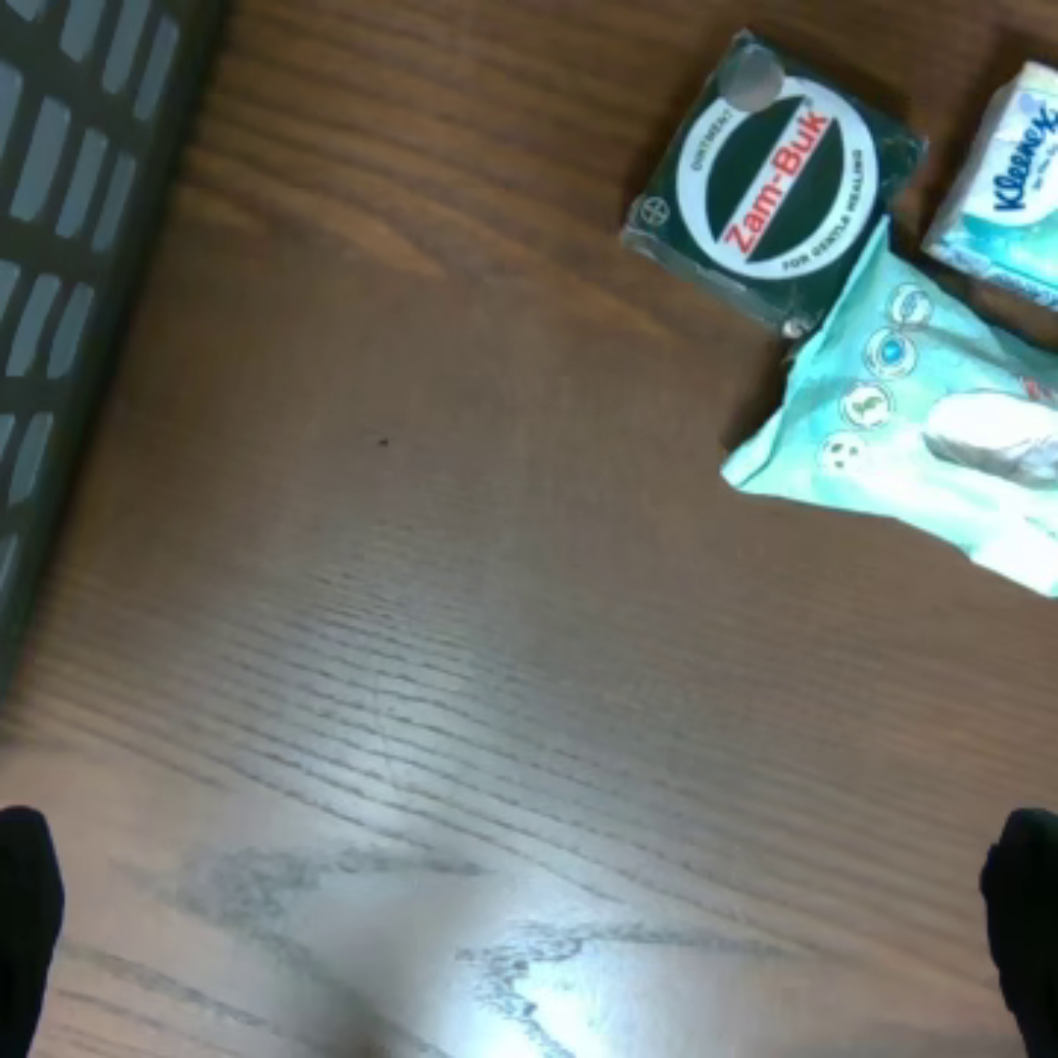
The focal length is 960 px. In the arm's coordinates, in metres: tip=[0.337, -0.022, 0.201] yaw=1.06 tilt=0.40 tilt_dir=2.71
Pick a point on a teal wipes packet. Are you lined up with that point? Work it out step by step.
Teal wipes packet: at (953, 430)
Spot straight below the gripper: (532, 597)
Offset right in the picture: about 0.120 m
Offset up in the picture: about 0.052 m
Picture right, in the arm's axes = (cos(yaw), sin(yaw)) = (cos(1.06), sin(1.06)) = (0.489, 0.872)
Picture up, in the arm's axes = (-sin(yaw), cos(yaw)) = (-0.872, 0.489)
Move = offset right * picture right + offset up * picture up = 0.120 * (0.489, 0.872) + 0.052 * (-0.872, 0.489) = (0.013, 0.130) m
New position = tip + move = (0.337, -0.022) + (0.013, 0.130) = (0.350, 0.108) m
Length of the move = sqrt(0.013^2 + 0.130^2) = 0.131 m
Lined up (within 0.02 m)? 0.131 >= 0.02, so no
